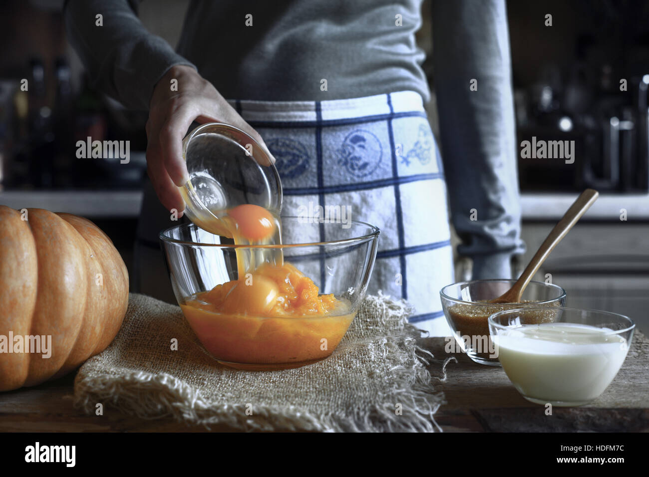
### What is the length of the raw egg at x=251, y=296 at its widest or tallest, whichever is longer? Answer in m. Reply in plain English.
Physically, the raw egg at x=251, y=296 is about 0.055 m in length.

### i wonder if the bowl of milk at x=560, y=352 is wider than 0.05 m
yes

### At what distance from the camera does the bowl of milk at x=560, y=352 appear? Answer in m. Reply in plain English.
From the lens, the bowl of milk at x=560, y=352 is about 0.799 m away.

